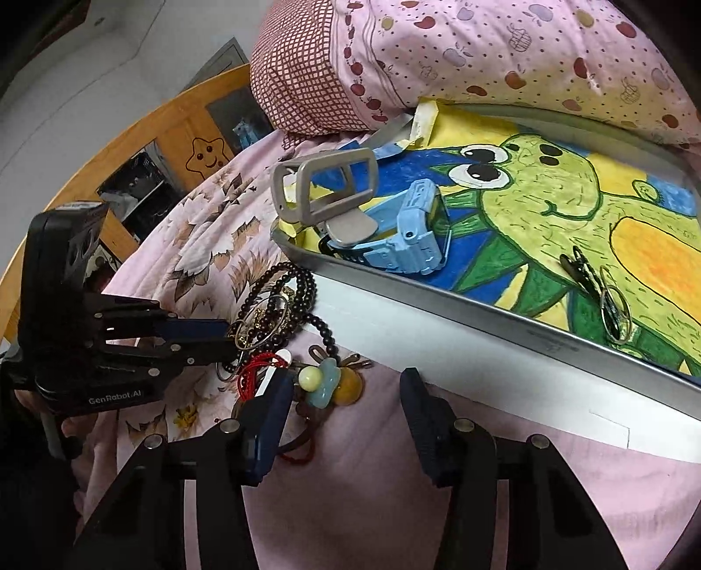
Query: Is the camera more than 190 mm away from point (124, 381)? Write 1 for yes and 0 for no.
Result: 0
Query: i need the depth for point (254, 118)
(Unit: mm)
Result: 1253 mm
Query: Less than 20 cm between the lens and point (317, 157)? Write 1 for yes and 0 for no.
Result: 1
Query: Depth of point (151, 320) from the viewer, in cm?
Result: 16.1 cm
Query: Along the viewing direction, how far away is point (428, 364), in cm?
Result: 11.9 cm
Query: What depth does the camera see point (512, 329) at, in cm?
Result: 9.3 cm
